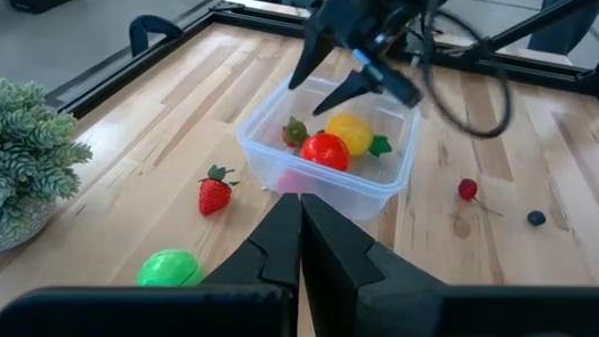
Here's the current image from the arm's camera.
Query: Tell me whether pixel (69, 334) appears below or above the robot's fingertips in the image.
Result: below
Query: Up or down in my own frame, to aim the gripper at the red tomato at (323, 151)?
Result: down
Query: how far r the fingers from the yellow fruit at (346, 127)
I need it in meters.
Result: 0.331
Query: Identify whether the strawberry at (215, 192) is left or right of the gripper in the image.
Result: left
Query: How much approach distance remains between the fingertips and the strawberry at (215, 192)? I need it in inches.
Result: 9.1
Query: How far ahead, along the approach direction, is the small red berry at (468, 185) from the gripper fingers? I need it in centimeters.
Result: 27.3
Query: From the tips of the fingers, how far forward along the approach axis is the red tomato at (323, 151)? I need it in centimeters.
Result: 26.6
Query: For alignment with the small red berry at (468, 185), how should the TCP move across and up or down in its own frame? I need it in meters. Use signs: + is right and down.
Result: 0.206, 0.122
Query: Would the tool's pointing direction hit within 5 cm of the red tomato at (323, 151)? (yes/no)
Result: no
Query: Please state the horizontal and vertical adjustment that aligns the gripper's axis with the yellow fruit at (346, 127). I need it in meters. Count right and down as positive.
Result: 0.074, 0.068
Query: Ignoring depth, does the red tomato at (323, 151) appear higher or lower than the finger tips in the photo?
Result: higher
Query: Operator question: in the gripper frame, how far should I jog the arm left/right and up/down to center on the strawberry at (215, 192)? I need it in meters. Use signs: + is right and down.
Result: -0.067, 0.110
